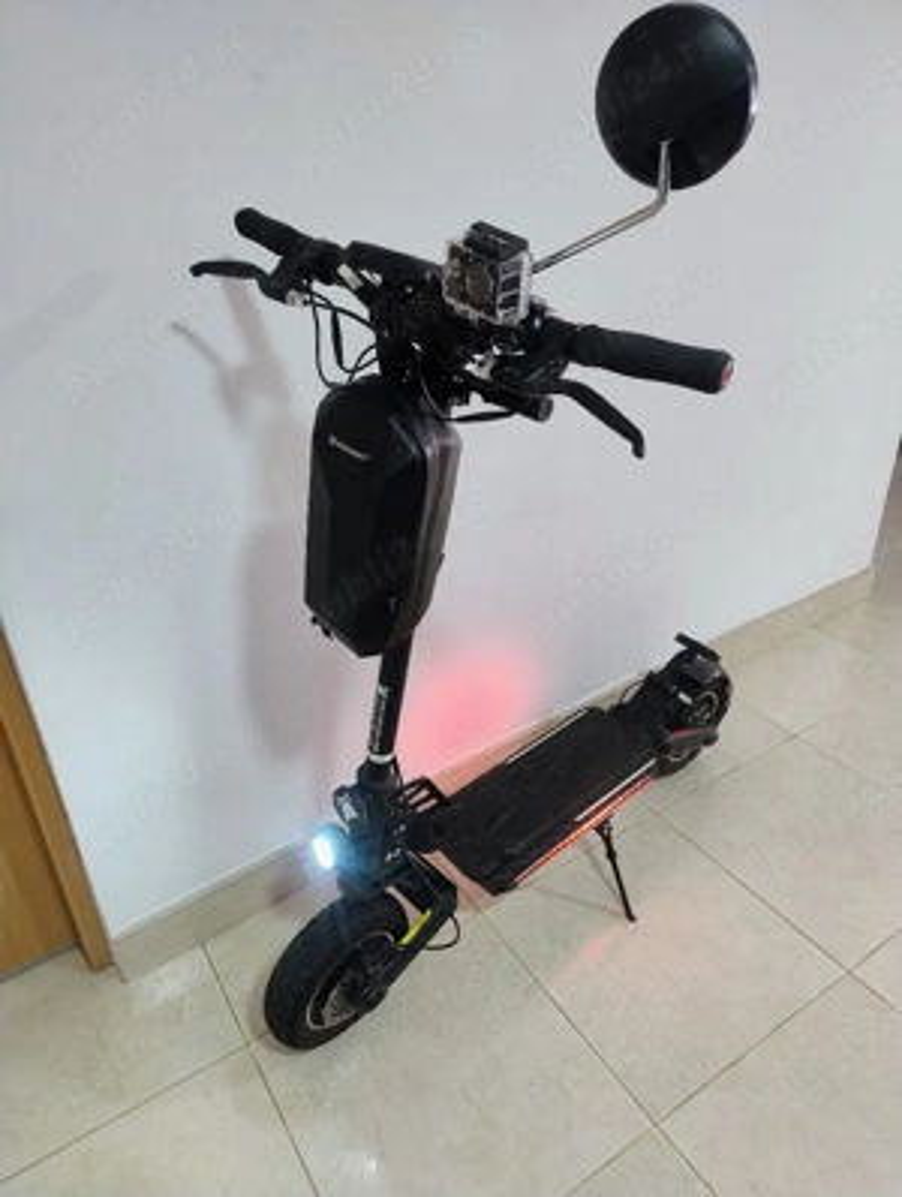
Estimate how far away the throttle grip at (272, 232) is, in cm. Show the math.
Endpoints: (235, 214), (302, 250)
True size ≈ 8.4 cm
Size in the image = √((302 − 235)² + (250 − 214)²) = 76 px
Focal length ≈ 830 px
Distance from the camera = focal length × true size / size in the image = 830 × 8.4 / 76 = 91.7 cm
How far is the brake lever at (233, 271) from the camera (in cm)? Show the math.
Endpoints: (189, 269), (267, 273)
True size ≈ 8.4 cm
Size in the image = √((267 − 189)² + (273 − 269)²) = 78 px
Distance from the camera = focal length × true size / size in the image = 830 × 8.4 / 78 = 89.4 cm
